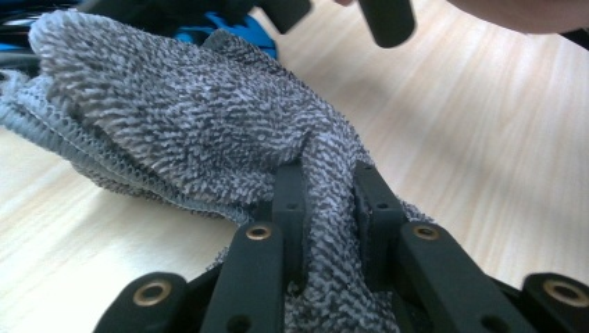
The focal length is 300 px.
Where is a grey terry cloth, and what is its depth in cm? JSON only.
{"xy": [177, 120], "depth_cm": 7.8}
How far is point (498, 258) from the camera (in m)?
0.14
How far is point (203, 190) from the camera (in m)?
0.08
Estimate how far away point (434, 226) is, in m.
0.07
